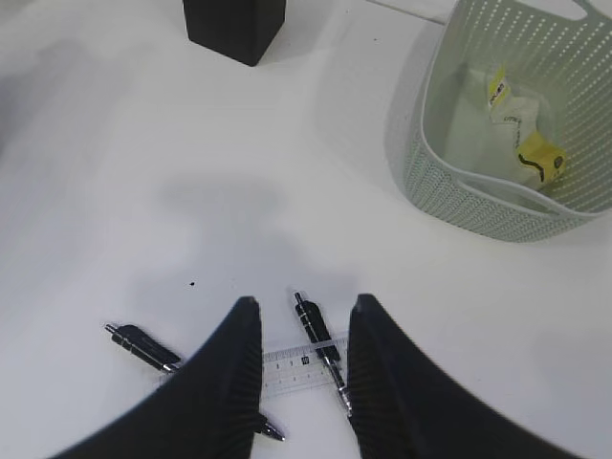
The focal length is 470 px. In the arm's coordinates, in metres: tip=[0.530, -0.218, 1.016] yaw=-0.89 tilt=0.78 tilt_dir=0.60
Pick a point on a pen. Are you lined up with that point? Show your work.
Pen: pixel (128, 337)
Spot straight below the gripper: (274, 355)
Gap right in the picture ≈ -0.102 m
Gap up in the picture ≈ 0.014 m
Picture right, in the arm's axes = (cos(yaw), sin(yaw)) = (cos(-0.89), sin(-0.89)) = (0.629, -0.777)
Picture up, in the arm's axes = (-sin(yaw), cos(yaw)) = (0.777, 0.629)
Move = gap right * picture right + gap up * picture up = -0.102 * (0.629, -0.777) + 0.014 * (0.777, 0.629) = (-0.053, 0.088) m
Target = tip + move = (0.530, -0.218) + (-0.053, 0.088) = (0.477, -0.130) m
Length of the move = sqrt((-0.053)^2 + 0.088^2) = 0.103 m
Lined up (within 0.02 m)? 0.103 >= 0.02, so no
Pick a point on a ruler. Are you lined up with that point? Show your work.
Ruler: pixel (294, 368)
Spot straight below the gripper: (274, 355)
Gap right in the picture ≈ 0.014 m
Gap up in the picture ≈ -0.009 m
Picture right, in the arm's axes = (cos(yaw), sin(yaw)) = (cos(-0.89), sin(-0.89)) = (0.629, -0.777)
Picture up, in the arm's axes = (-sin(yaw), cos(yaw)) = (0.777, 0.629)
Move = gap right * picture right + gap up * picture up = 0.014 * (0.629, -0.777) + (-0.009) * (0.777, 0.629) = (0.002, -0.017) m
Target = tip + move = (0.530, -0.218) + (0.002, -0.017) = (0.532, -0.235) m
Length of the move = sqrt(0.002^2 + (-0.017)^2) = 0.017 m
Lined up (within 0.02 m)? 0.017 < 0.02, so yes
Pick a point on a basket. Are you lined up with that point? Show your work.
Basket: pixel (557, 57)
Spot straight below the gripper: (274, 355)
Gap right in the picture ≈ 0.266 m
Gap up in the picture ≈ 0.266 m
Picture right, in the arm's axes = (cos(yaw), sin(yaw)) = (cos(-0.89), sin(-0.89)) = (0.629, -0.777)
Picture up, in the arm's axes = (-sin(yaw), cos(yaw)) = (0.777, 0.629)
Move = gap right * picture right + gap up * picture up = 0.266 * (0.629, -0.777) + 0.266 * (0.777, 0.629) = (0.374, -0.039) m
Target = tip + move = (0.530, -0.218) + (0.374, -0.039) = (0.904, -0.257) m
Length of the move = sqrt(0.374^2 + (-0.039)^2) = 0.376 m
Lined up (within 0.02 m)? 0.376 >= 0.02, so no
